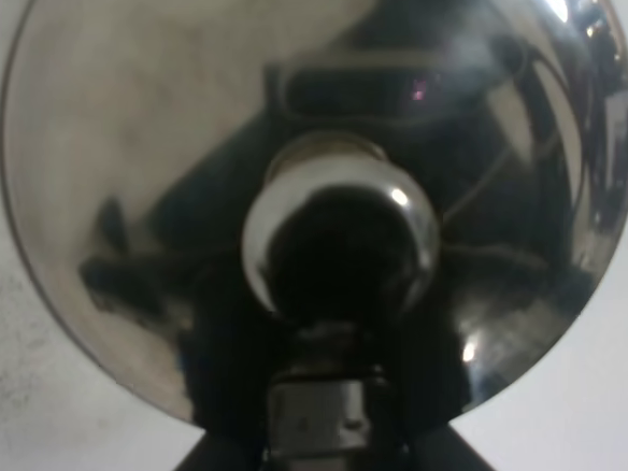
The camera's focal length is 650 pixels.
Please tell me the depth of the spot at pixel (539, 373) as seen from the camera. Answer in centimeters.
19.7 cm
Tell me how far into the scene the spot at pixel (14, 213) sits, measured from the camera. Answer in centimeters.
15.9 cm
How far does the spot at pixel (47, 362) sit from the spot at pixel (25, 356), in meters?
0.006 m
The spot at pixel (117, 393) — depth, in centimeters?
19.3 cm
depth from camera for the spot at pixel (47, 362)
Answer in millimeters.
188 mm
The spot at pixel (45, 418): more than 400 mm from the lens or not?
No
